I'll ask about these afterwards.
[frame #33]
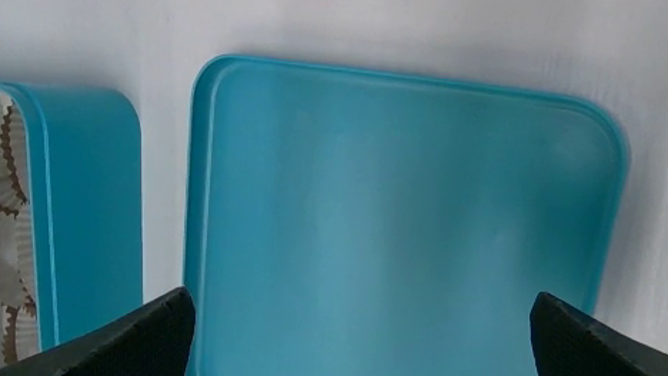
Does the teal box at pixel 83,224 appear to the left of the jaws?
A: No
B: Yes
B
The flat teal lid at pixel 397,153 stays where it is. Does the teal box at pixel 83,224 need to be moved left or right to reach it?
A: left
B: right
B
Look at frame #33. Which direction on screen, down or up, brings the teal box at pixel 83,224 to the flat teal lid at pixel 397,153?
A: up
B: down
A
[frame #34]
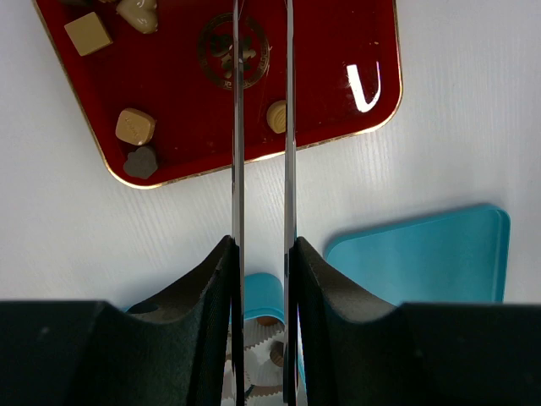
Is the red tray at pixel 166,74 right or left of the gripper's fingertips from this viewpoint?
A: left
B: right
A
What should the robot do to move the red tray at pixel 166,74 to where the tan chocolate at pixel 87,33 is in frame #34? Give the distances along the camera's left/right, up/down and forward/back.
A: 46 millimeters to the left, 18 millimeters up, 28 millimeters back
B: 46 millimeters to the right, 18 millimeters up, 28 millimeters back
A
